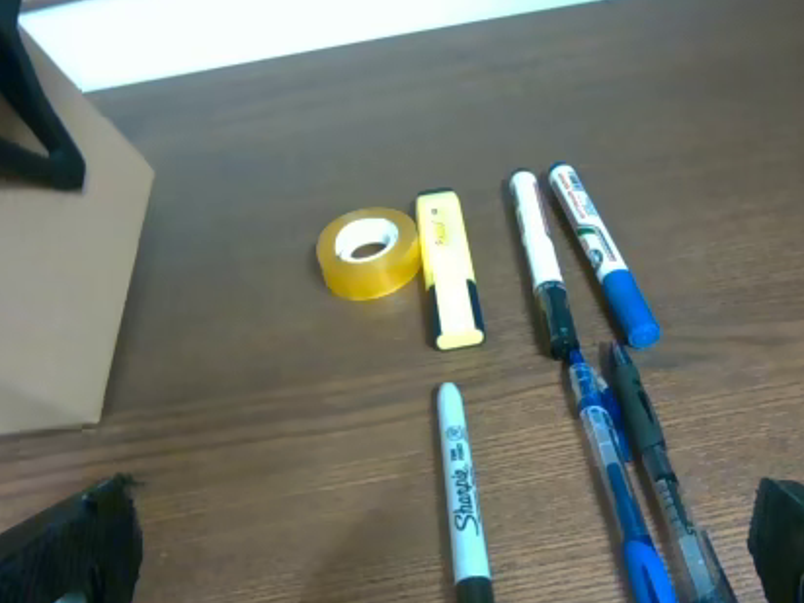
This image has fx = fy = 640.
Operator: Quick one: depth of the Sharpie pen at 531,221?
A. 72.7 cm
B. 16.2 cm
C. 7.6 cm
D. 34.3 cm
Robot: D
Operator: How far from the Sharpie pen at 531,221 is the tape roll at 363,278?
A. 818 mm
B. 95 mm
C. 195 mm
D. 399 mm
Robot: B
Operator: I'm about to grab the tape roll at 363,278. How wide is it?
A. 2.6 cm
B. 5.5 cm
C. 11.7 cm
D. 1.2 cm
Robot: B
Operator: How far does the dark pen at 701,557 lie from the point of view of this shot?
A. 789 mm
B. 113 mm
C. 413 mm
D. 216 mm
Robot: D
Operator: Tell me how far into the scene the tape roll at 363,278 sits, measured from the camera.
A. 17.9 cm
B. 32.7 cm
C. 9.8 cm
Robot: B
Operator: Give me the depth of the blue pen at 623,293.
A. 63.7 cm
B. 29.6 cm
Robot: B
